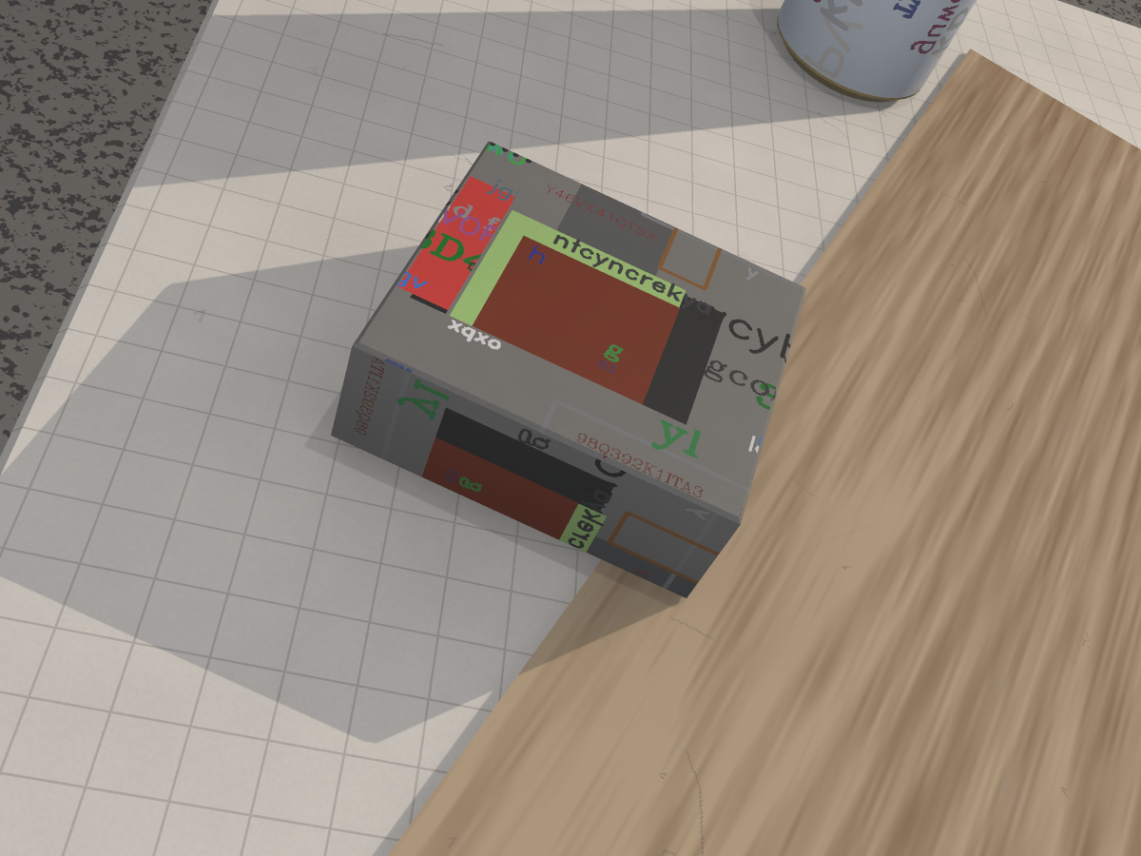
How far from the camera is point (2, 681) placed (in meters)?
0.19

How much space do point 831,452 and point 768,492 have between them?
23 mm

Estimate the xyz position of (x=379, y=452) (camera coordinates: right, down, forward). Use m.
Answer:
(-0.038, 0.005, 0.237)

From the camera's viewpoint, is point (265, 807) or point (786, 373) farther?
point (786, 373)

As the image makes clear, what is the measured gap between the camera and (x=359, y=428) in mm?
233

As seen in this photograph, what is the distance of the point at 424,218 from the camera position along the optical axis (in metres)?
0.29

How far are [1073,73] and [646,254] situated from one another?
264 millimetres

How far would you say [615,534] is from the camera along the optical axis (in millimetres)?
232

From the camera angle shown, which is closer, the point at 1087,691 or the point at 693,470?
the point at 693,470

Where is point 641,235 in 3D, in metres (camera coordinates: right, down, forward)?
(0.015, -0.042, 0.260)

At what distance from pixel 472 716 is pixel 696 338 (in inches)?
3.46

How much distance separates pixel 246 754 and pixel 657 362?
0.10 metres

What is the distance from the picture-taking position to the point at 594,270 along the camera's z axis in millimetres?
248

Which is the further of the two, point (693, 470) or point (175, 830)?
point (693, 470)

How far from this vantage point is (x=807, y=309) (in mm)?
307

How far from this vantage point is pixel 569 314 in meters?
0.24

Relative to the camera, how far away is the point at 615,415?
225 millimetres
